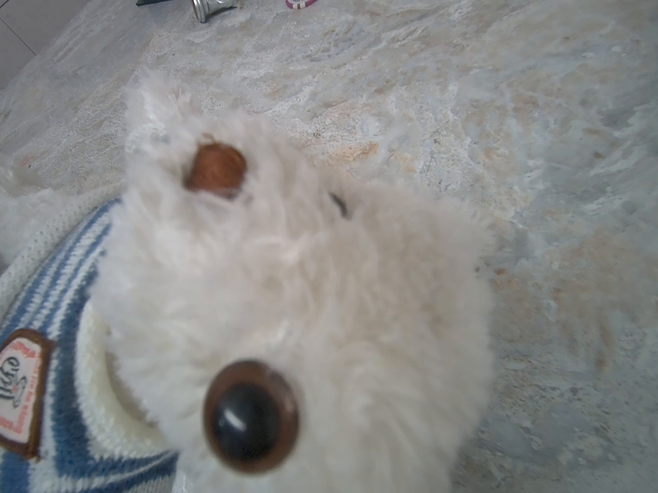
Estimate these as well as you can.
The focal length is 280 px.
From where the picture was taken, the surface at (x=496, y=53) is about 9.6 inches away.
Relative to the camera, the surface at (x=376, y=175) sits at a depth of 8.2 inches.
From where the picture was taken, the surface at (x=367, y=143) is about 8.8 inches away.
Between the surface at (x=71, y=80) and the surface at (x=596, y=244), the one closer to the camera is the surface at (x=596, y=244).
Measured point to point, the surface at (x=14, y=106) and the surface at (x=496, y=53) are 22.5 inches apart.
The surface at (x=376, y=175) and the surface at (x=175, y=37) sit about 12.8 inches from each other.
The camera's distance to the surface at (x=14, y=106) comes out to 13.4 inches.
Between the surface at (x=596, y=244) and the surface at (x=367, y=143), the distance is 5.7 inches.
